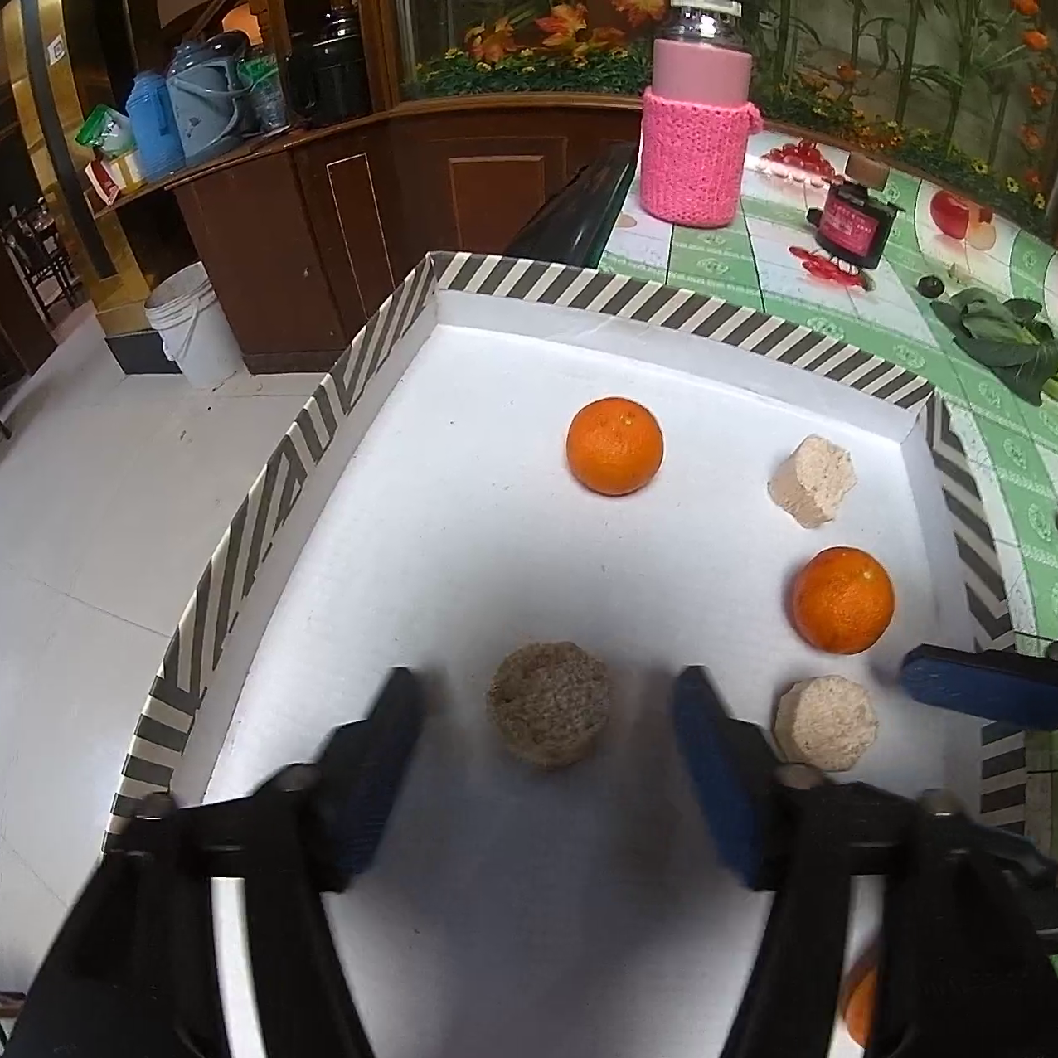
The brown round crumbly cake — depth?
About 10.9 centimeters.
Any idea how wide the brown round crumbly cake is?
About 2.8 centimeters.
depth from camera for the shallow white cardboard tray
About 18.1 centimeters.
